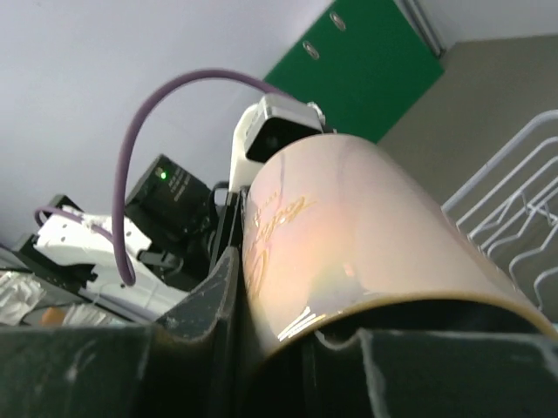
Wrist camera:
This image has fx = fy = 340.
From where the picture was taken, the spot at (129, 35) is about 650mm away.
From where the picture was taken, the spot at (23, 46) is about 605mm away.
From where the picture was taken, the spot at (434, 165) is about 623mm away.
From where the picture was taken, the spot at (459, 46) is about 787mm away.
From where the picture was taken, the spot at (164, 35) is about 669mm away.
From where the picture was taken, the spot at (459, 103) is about 674mm away.
